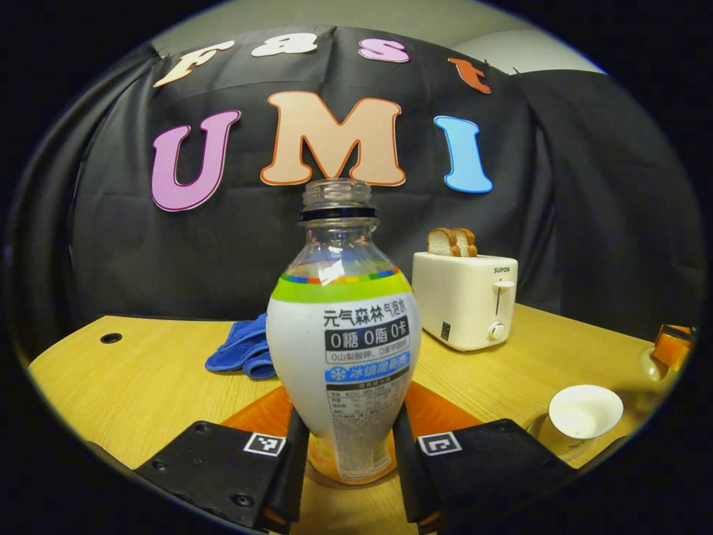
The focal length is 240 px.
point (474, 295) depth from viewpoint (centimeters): 34.8
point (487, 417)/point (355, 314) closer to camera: point (355, 314)
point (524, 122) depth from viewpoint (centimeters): 65.4
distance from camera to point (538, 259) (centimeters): 73.4
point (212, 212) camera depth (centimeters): 53.4
